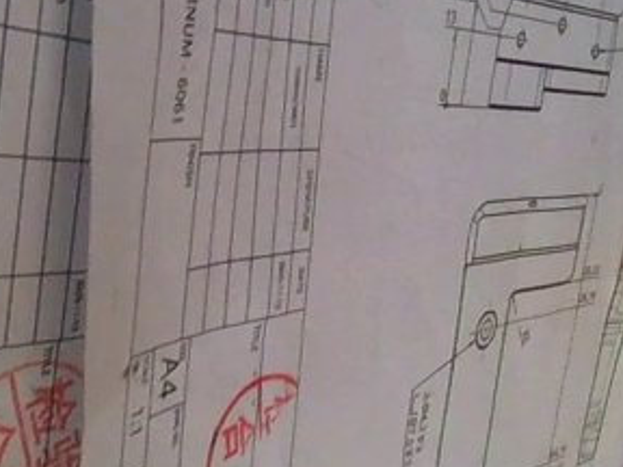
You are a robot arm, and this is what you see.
Please report the distance between the lens and the spot at (176,245). (Unit: millimeters) Format: JSON
=> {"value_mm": 115}
What depth does the camera see the spot at (353,232) at? (Unit: millimeters) Format: JSON
=> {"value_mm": 143}
What distance separates the spot at (332,275) from the camera? (Unit: millimeters) Format: JSON
=> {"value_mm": 142}
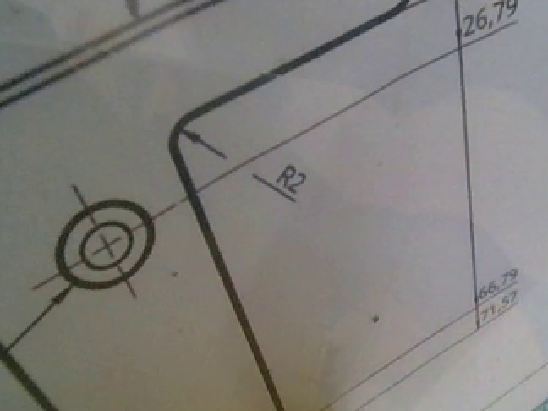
Please report the distance between the lens and the spot at (80,278). (Unit: millimeters) Format: JSON
=> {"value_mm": 67}
What depth does the camera see the spot at (139,224) at? (Unit: millimeters) Format: JSON
=> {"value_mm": 68}
What distance separates the spot at (344,126) from the camera? (Unit: millimeters) Format: JSON
=> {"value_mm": 77}
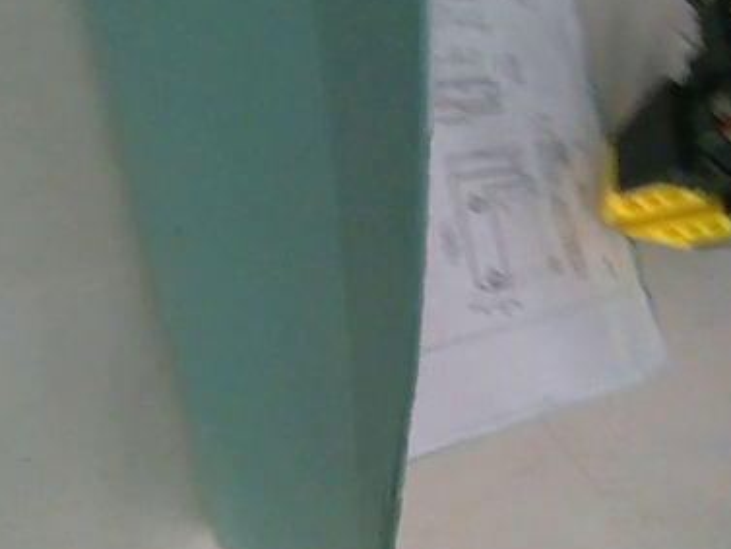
Please report the distance between the lens and the spot at (256,513). (Unit: millimeters) Format: JSON
=> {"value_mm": 254}
What depth does the camera see the spot at (538,367) at? (Unit: millimeters) Format: JSON
=> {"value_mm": 362}
What distance separates the spot at (491,39) from the camera? (Unit: millimeters) Format: JSON
=> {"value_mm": 384}
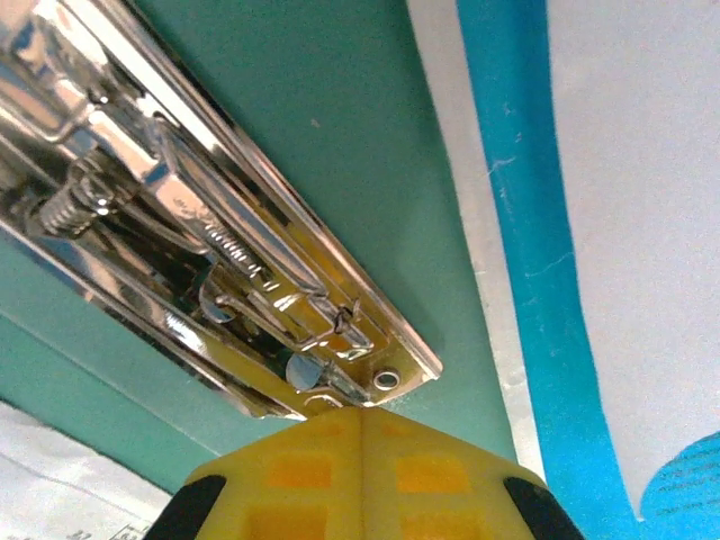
Please report the distance between the lens and the spot at (360,457). (Unit: millimeters) Format: JSON
=> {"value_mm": 69}
What depth does the camera see the spot at (171,234) at? (Unit: millimeters) Format: JSON
=> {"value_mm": 67}
What distance separates the spot at (37,366) from the camera? (Unit: millimeters) Format: JSON
=> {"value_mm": 83}
